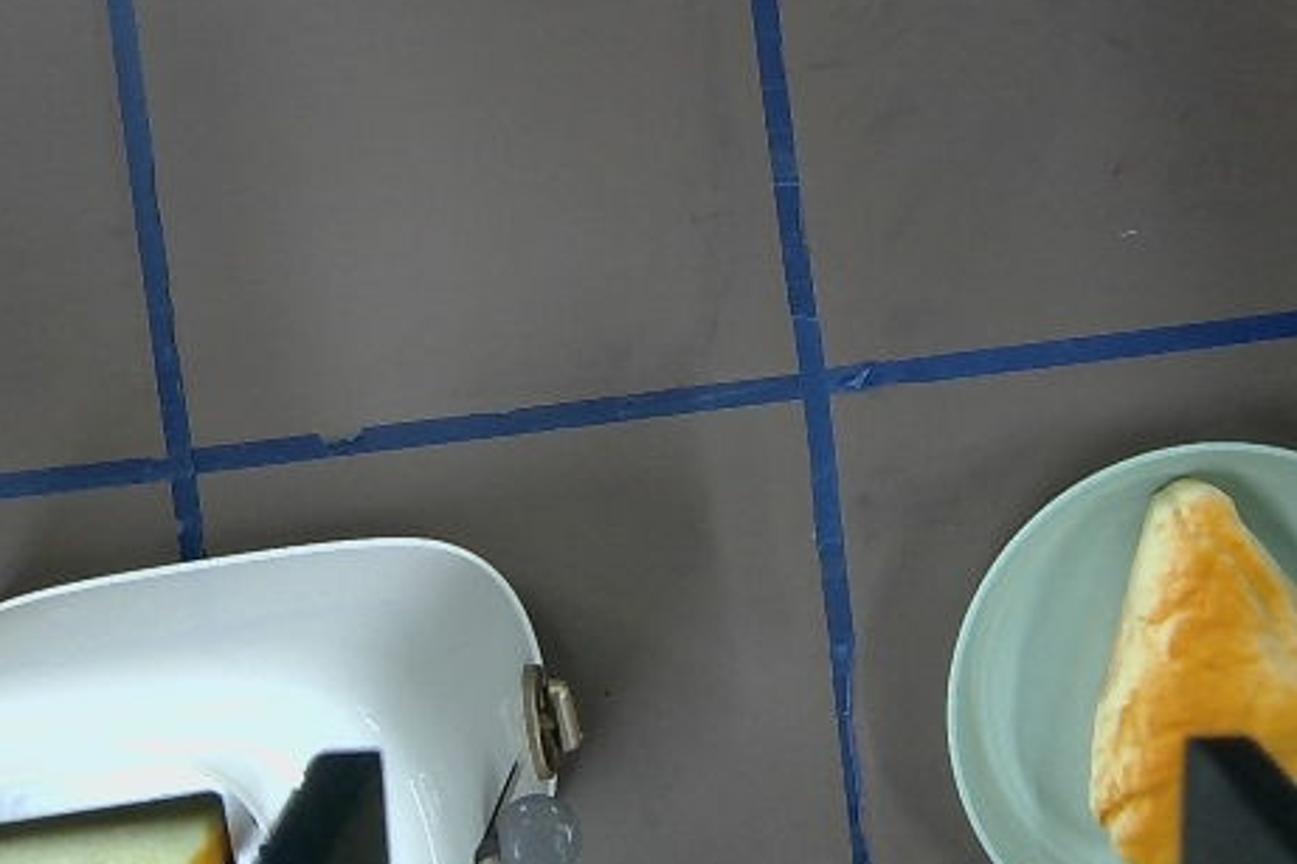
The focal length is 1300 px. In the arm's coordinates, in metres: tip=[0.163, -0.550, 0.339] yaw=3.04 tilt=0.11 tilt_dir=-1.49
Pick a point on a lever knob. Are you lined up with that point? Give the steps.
Lever knob: at (535, 834)
Going straight down, the gripper lands at: (732, 463)
Offset right in the picture: about -0.059 m
Offset up in the picture: about -0.086 m
Picture right, in the arm's axes = (cos(yaw), sin(yaw)) = (cos(3.04), sin(3.04)) = (-0.995, 0.101)
Picture up, in the arm's axes = (-sin(yaw), cos(yaw)) = (-0.101, -0.995)
Move = offset right * picture right + offset up * picture up = -0.059 * (-0.995, 0.101) + (-0.086) * (-0.101, -0.995) = (0.067, 0.080) m
New position = tip + move = (0.163, -0.550) + (0.067, 0.080) = (0.230, -0.470) m
Length of the move = sqrt(0.067^2 + 0.080^2) = 0.104 m
Lined up (within 0.02 m)? 0.104 >= 0.02, so no
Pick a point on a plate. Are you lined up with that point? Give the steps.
Plate: at (1011, 704)
Going straight down, the gripper lands at: (732, 463)
Offset right in the picture: about 0.105 m
Offset up in the picture: about -0.094 m
Picture right, in the arm's axes = (cos(yaw), sin(yaw)) = (cos(3.04), sin(3.04)) = (-0.995, 0.101)
Picture up, in the arm's axes = (-sin(yaw), cos(yaw)) = (-0.101, -0.995)
Move = offset right * picture right + offset up * picture up = 0.105 * (-0.995, 0.101) + (-0.094) * (-0.101, -0.995) = (-0.095, 0.104) m
New position = tip + move = (0.163, -0.550) + (-0.095, 0.104) = (0.068, -0.446) m
Length of the move = sqrt((-0.095)^2 + 0.104^2) = 0.141 m
Lined up (within 0.02 m)? 0.141 >= 0.02, so no
